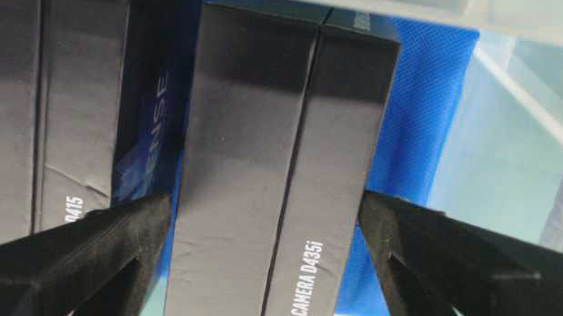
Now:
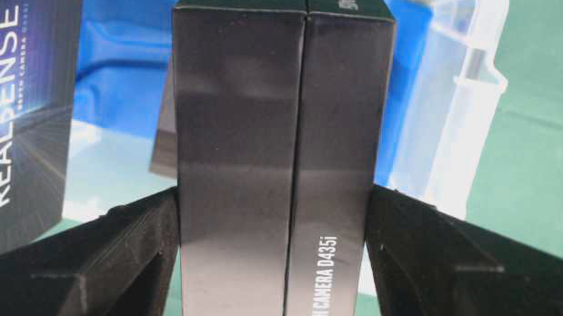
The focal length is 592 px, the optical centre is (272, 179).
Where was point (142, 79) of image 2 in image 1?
out of view
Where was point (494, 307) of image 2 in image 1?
on the gripper
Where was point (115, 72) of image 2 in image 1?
out of view
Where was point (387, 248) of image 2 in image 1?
on the gripper
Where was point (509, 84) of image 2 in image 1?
out of view
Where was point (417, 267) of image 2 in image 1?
on the gripper
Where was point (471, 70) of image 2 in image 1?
out of view
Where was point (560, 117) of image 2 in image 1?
out of view
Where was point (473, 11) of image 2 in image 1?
out of view
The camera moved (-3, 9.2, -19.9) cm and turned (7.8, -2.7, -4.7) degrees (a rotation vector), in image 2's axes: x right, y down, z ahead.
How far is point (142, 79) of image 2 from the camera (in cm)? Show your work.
In image 1: out of view, so can't triangulate
Depth ≈ 45.5 cm
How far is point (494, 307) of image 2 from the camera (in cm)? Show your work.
In image 1: it moves with the camera, so can't triangulate
Depth ≈ 8.5 cm
